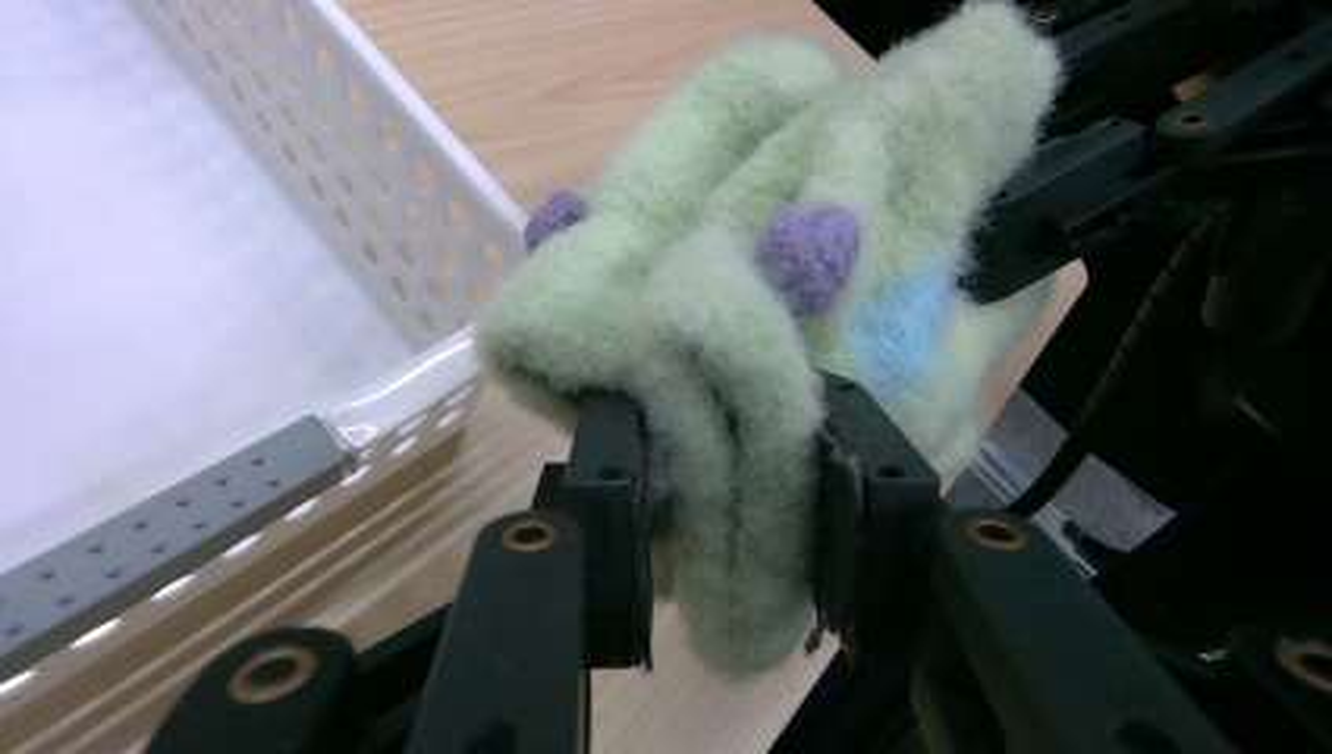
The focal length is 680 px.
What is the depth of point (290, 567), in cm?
18.1
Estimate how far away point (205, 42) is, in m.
0.22
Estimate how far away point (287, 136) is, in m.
0.21
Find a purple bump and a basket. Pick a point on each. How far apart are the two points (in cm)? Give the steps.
Purple bump: pixel (812, 237), depth: about 8.7 cm
Basket: pixel (262, 227), depth: about 22.8 cm
Offset across the image: about 15.8 cm
Depth offset = 22.8 - 8.7 = 14.1 cm
Total distance = sqrt(offset across the image^2 + depth offset^2) = sqrt(15.8^2 + 14.1^2) = 21.2 cm
